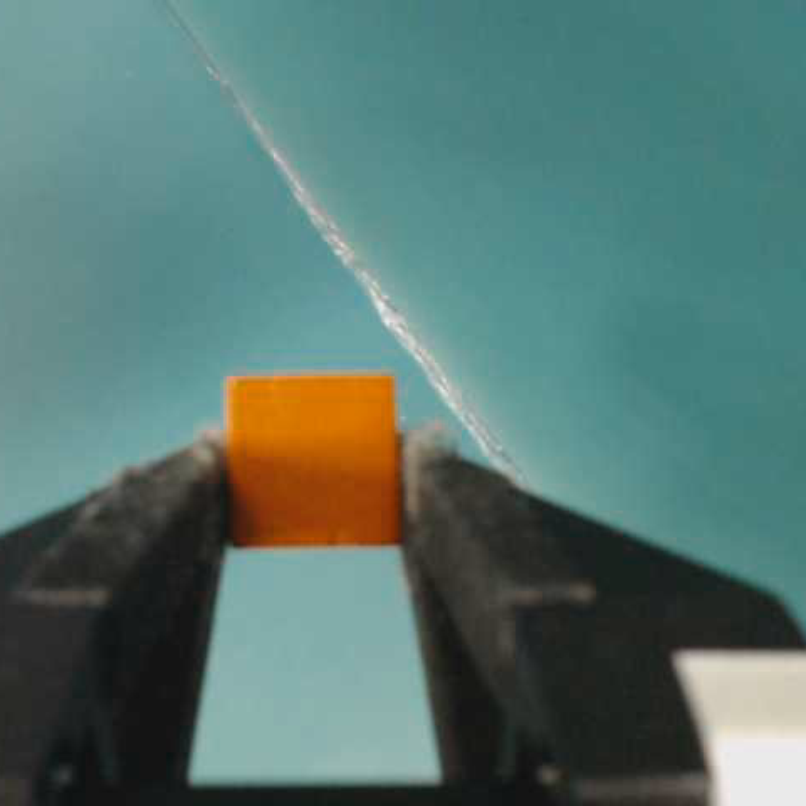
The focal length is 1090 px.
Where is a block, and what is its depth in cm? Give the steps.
Pixel: (311, 437)
Edges: (311, 377), (315, 545)
Size in the image = √((315 - 311)² + (545 - 377)²) = 168 px
Real size ≈ 2.3 cm
Distance from the camera = focal length × real size / size in the image = 1090 × 2.3 / 168 = 14.9 cm
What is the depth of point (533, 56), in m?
0.311
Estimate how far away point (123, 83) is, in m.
0.338
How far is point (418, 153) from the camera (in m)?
0.316
